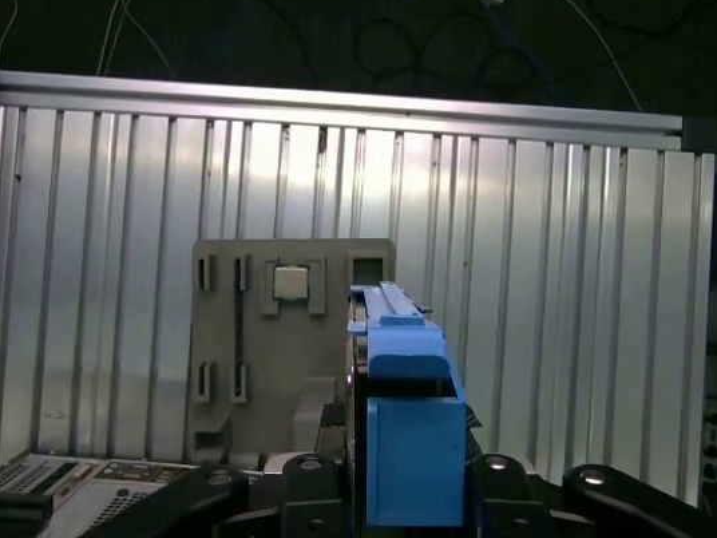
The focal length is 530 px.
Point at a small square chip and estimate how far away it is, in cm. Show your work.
Position in the image: (290, 281)
Opposite edges: (290, 265), (290, 300)
Size in the image = 300 - 265 = 35 px
Real size ≈ 3.5 cm
Distance = focal length × real size / size in the image = 530 × 3.5 / 35 = 53.0 cm
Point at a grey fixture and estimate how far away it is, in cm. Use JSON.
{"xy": [288, 357], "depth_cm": 54.2}
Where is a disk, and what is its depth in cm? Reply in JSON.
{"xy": [408, 424], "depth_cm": 11.3}
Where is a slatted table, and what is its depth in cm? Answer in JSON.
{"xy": [575, 299], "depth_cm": 55.5}
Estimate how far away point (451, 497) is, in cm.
11.1
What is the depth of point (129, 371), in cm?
54.8
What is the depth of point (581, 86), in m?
1.40
